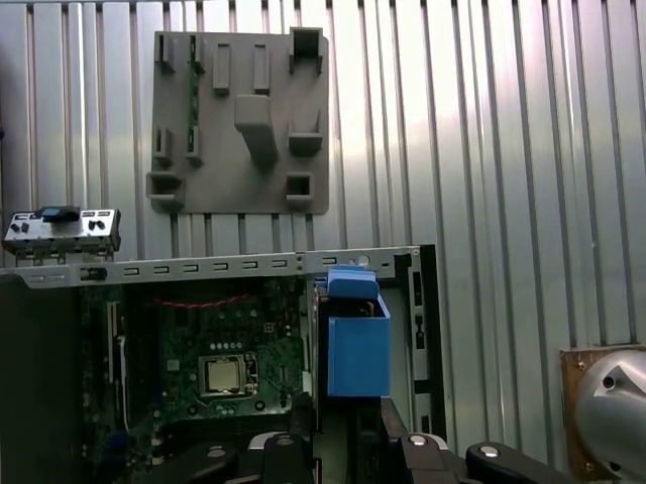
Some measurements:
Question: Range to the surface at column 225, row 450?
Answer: Approx. 10.4cm.

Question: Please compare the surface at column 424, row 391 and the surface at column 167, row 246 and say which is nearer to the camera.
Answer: The surface at column 424, row 391.

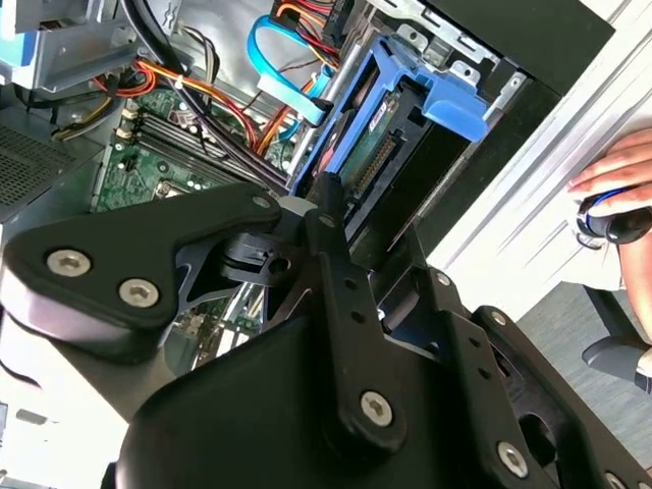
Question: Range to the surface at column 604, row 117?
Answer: Approx. 38.4cm.

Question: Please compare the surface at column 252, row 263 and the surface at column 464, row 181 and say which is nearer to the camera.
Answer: The surface at column 252, row 263.

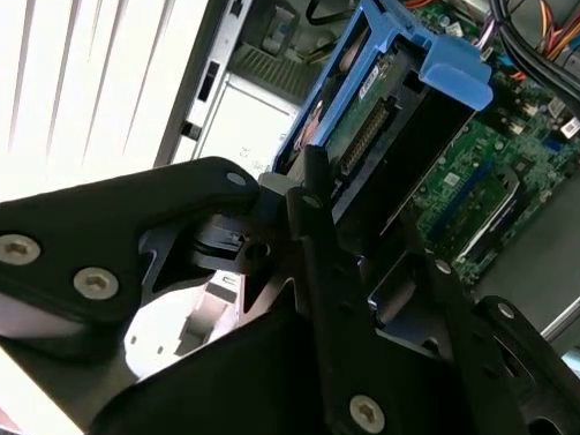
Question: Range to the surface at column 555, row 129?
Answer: Approx. 41.6cm.

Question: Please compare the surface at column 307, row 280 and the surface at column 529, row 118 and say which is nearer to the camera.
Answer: The surface at column 307, row 280.

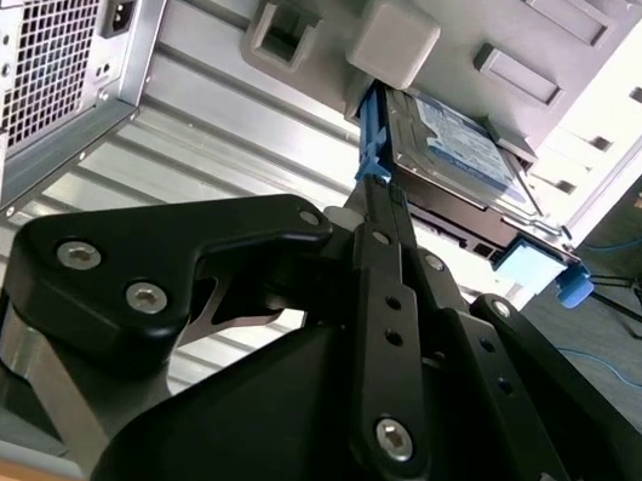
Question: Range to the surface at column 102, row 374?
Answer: Approx. 7.4cm.

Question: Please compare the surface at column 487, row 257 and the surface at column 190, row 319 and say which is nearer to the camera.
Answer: The surface at column 190, row 319.

